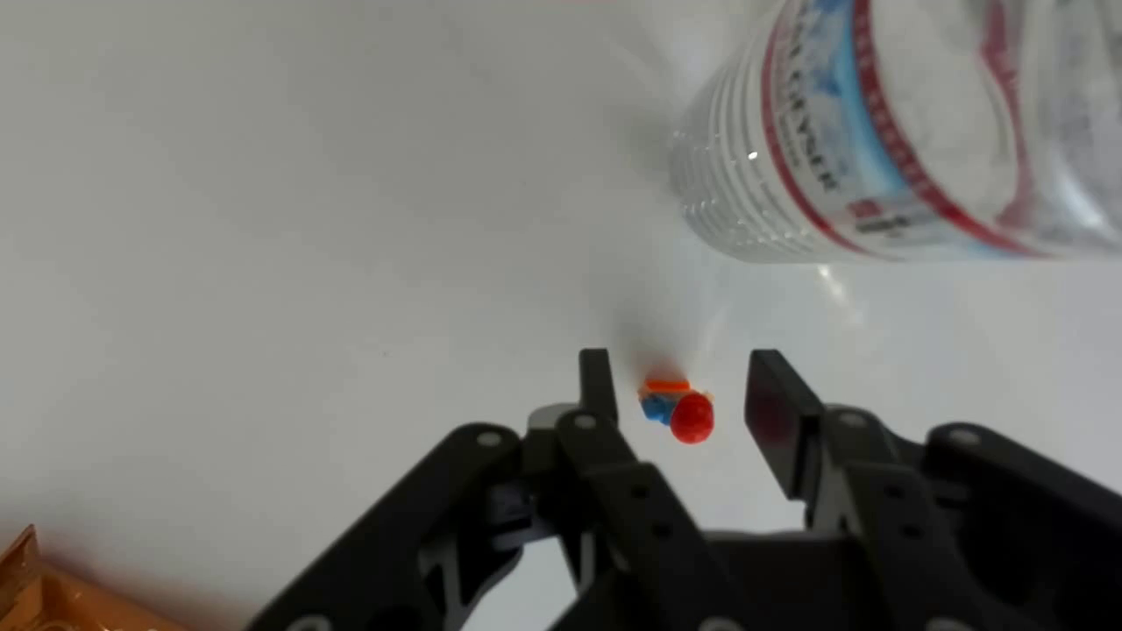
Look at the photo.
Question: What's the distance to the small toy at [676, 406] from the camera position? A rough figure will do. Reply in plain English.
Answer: The z-distance from the camera to the small toy at [676, 406] is 0.19 metres.

